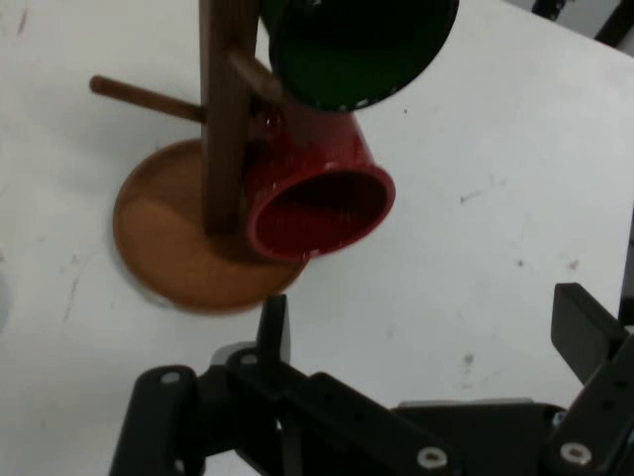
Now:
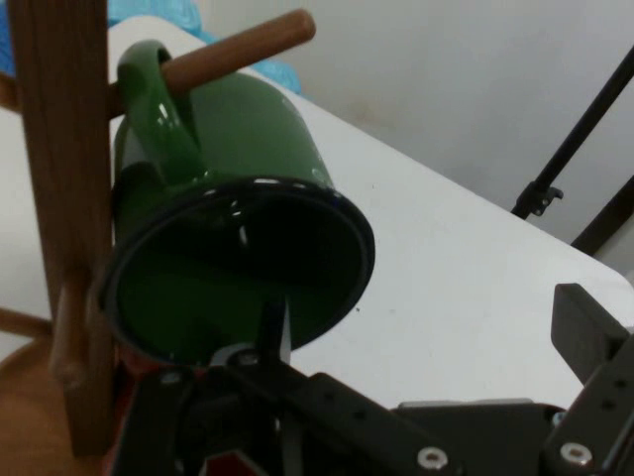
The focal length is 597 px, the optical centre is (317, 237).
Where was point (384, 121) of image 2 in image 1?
out of view
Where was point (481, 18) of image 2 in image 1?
out of view
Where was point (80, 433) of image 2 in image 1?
[215, 215]
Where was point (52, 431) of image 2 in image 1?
[186, 223]
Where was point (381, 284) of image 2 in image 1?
[423, 91]
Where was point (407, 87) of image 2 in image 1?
out of view
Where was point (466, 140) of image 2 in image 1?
out of view
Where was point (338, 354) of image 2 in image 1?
[395, 151]
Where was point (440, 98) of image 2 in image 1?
out of view
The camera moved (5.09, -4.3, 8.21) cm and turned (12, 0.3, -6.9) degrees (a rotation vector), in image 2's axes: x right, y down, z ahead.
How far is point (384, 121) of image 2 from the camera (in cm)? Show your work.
In image 1: out of view, so can't triangulate
Depth by eye ≈ 109.6 cm
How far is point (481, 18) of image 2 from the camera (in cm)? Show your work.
In image 1: out of view, so can't triangulate
Depth by eye ≈ 91.6 cm
